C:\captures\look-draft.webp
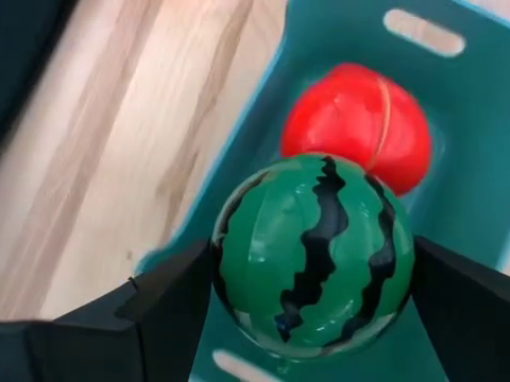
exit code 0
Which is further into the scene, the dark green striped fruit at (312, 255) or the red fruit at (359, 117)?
the red fruit
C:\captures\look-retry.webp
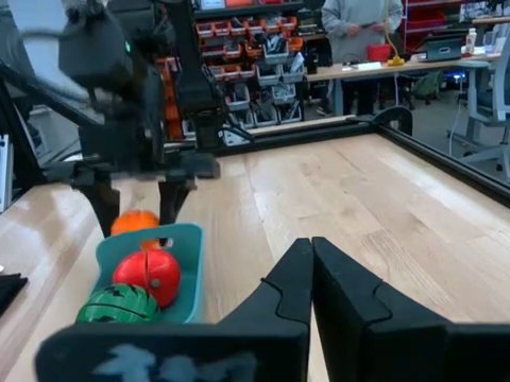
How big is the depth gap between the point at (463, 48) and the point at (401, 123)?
about 1604 millimetres
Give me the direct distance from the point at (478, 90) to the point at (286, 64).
about 1223 millimetres
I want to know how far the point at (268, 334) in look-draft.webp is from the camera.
about 81 millimetres
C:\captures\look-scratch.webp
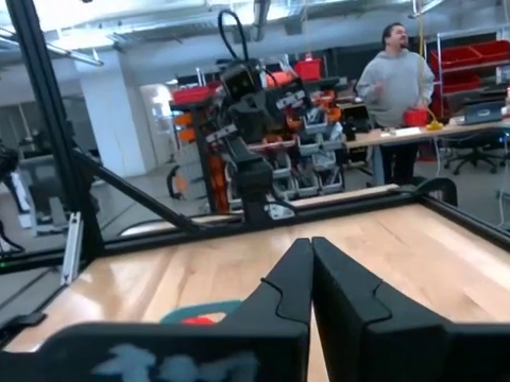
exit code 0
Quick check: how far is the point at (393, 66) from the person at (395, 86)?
about 152 millimetres
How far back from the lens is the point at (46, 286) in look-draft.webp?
about 169 millimetres
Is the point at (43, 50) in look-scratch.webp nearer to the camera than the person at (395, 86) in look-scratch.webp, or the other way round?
the point at (43, 50) in look-scratch.webp
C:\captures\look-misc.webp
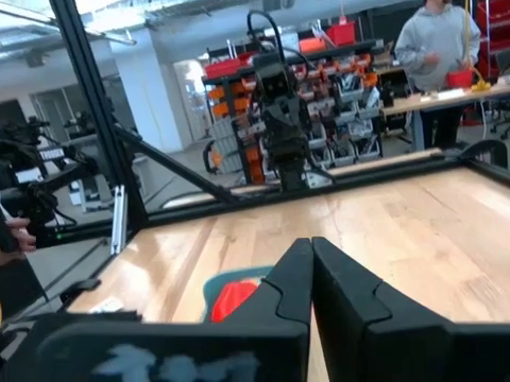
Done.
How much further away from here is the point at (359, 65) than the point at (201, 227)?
about 1319 millimetres
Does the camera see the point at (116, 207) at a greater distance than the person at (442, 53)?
nope
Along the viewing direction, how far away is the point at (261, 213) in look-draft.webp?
about 83 millimetres
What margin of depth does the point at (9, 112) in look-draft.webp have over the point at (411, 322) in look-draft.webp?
about 46 millimetres
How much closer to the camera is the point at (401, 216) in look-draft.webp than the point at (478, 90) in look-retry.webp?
1991 millimetres
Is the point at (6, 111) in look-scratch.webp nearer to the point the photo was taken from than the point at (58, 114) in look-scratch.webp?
nope
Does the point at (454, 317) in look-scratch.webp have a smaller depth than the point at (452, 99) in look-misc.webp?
yep
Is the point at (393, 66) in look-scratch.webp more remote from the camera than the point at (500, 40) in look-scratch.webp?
nope
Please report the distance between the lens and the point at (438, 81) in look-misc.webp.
about 2327 millimetres
